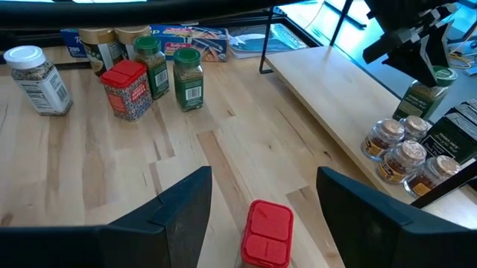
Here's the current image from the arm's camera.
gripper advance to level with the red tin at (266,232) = 9.6 cm
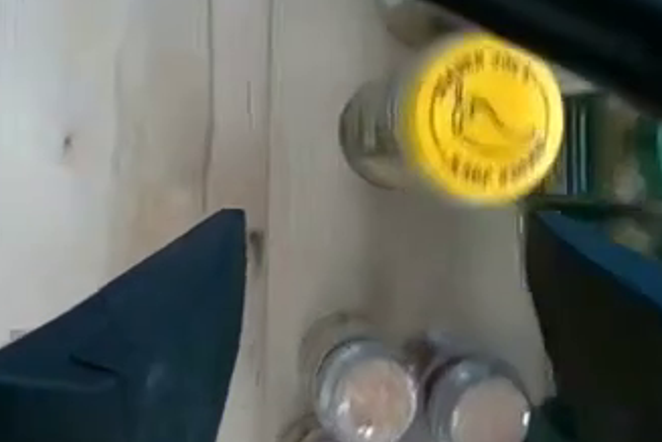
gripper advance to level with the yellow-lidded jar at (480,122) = 8.0 cm
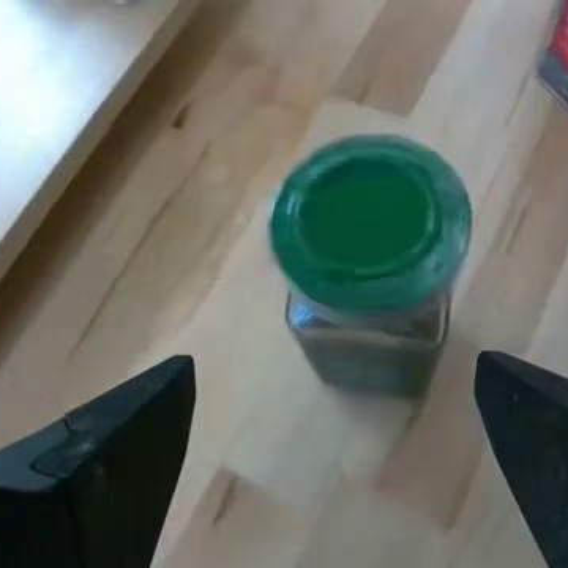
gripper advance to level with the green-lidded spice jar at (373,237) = 1.1 cm
